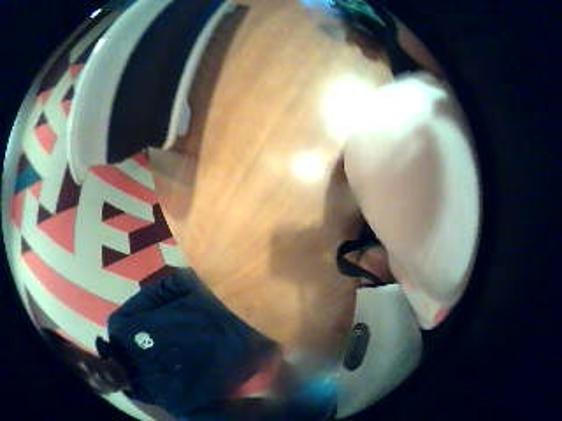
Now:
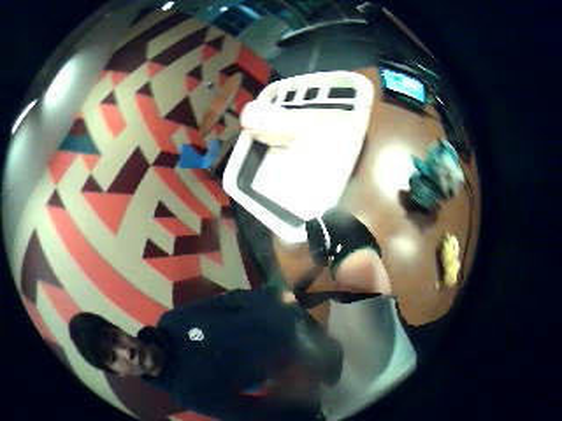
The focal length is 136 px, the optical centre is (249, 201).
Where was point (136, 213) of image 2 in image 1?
[85, 223]
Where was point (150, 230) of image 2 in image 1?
[102, 236]
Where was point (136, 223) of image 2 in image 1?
[88, 234]
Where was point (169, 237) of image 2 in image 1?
[123, 236]
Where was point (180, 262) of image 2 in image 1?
[139, 258]
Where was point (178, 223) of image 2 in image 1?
[128, 218]
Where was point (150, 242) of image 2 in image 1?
[105, 249]
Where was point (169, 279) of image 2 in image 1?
[134, 281]
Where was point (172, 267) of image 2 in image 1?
[134, 266]
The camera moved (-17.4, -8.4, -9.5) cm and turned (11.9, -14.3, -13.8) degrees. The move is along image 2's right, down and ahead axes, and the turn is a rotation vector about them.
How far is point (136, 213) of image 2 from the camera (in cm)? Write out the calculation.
Same point in image 1: (85, 223)
Lens distortion: too large to triangulate
Depth by eye ≈ 117.5 cm
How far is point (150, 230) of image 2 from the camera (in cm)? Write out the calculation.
Same point in image 1: (102, 236)
Lens distortion: too large to triangulate
Depth by eye ≈ 117.6 cm
